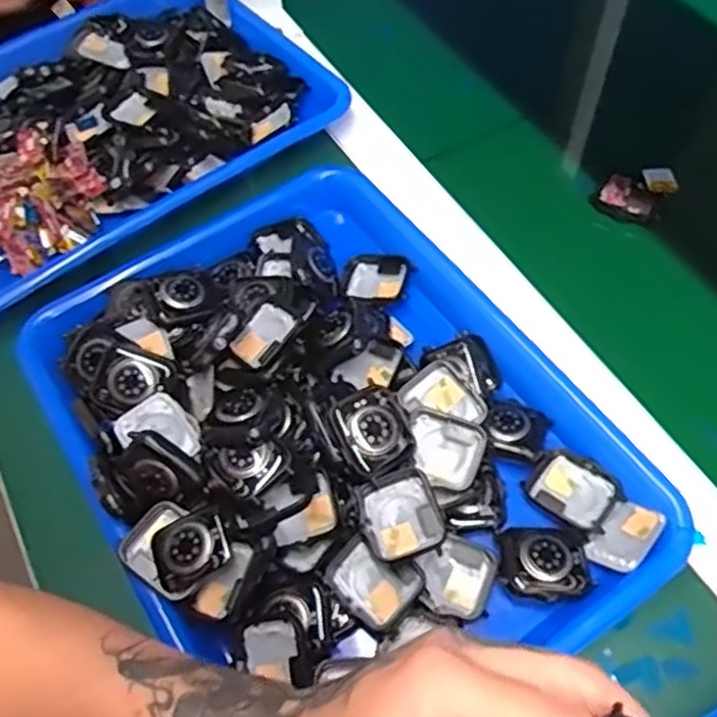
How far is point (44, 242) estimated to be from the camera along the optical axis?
1.613 ft

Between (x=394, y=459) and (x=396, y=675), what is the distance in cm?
14.5

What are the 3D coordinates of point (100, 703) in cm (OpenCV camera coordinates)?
(-9.9, 13.3, 27.6)

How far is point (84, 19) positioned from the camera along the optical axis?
597 millimetres

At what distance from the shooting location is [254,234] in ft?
1.583

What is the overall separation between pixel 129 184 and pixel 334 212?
143 millimetres

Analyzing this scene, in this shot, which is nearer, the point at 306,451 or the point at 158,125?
the point at 306,451

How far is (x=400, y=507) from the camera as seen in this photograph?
0.362 m

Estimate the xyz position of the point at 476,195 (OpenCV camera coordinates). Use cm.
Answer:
(9.1, -12.5, 55.1)

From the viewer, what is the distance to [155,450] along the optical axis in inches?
14.10

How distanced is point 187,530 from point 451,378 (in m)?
0.160

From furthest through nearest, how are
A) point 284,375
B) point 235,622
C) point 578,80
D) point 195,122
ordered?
point 578,80
point 195,122
point 284,375
point 235,622

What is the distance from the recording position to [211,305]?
42.4 centimetres

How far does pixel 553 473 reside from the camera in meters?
0.392

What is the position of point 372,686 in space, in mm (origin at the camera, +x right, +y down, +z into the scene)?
(4, 105, 230)

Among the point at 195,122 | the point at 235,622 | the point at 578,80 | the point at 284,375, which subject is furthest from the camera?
the point at 578,80

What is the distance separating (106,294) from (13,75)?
0.250 m

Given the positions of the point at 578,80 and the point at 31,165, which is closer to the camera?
the point at 31,165

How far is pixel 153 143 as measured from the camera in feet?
1.644

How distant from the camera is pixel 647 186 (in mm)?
500

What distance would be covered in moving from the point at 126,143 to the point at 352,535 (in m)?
0.319

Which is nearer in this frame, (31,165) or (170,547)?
(170,547)

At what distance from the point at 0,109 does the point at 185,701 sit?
49.0 centimetres
